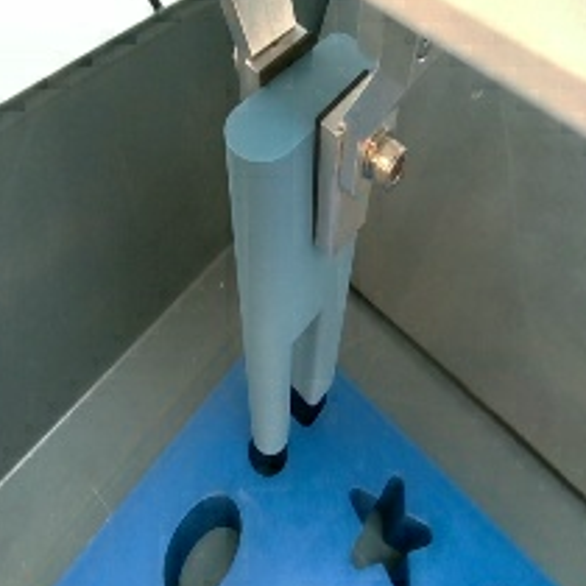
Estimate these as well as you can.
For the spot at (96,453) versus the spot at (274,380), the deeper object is the spot at (96,453).
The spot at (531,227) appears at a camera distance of 11.7 inches.
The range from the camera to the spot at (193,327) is 13.3 inches.
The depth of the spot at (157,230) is 12.4 inches.
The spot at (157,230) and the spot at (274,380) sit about 6.9 inches from each other.
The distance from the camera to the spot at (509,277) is 12.1 inches.
